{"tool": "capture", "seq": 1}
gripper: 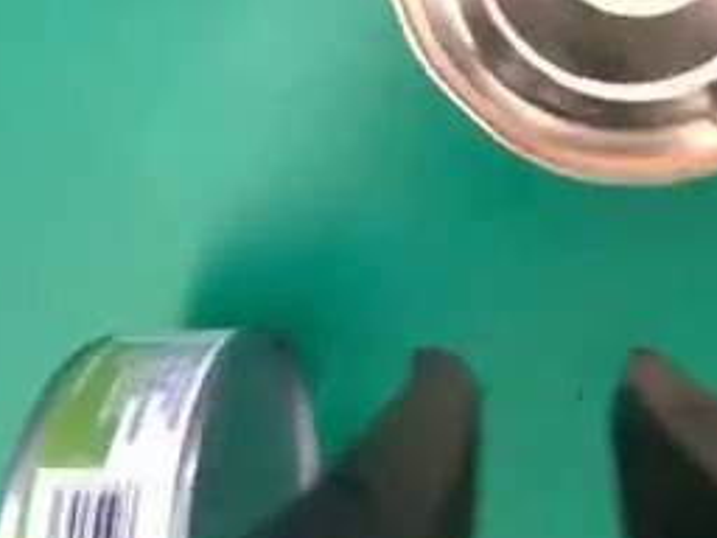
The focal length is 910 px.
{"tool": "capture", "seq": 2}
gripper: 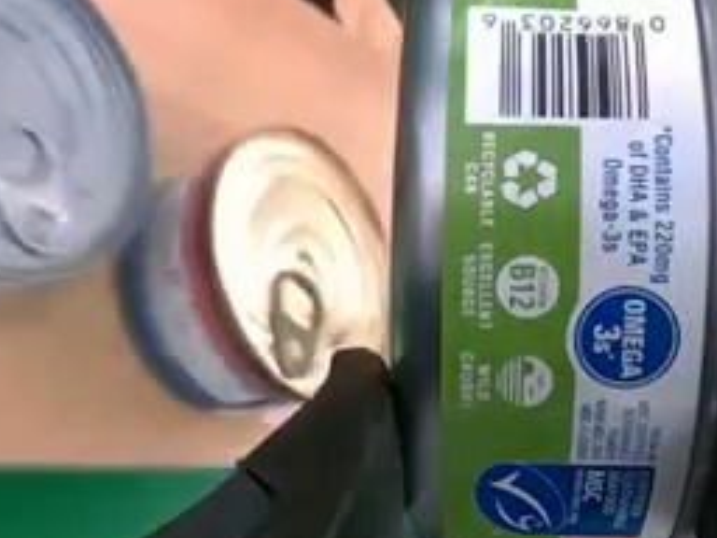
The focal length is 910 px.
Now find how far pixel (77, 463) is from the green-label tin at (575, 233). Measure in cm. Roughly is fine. ~20 centimeters.
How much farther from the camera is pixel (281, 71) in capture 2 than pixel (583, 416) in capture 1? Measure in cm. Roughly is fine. 16 centimeters.
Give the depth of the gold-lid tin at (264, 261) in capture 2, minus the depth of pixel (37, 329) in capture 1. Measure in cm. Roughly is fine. 5 centimeters.
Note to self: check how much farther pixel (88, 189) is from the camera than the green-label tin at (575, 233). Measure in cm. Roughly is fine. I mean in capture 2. ~15 centimeters.
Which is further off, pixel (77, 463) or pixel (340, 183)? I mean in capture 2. Pixel (340, 183).
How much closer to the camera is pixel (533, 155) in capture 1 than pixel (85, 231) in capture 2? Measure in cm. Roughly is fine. 7 centimeters.
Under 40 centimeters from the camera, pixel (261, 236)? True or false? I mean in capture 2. True.
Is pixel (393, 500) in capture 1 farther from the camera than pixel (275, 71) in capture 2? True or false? False.
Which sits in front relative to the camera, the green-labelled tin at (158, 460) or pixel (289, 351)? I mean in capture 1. The green-labelled tin at (158, 460).
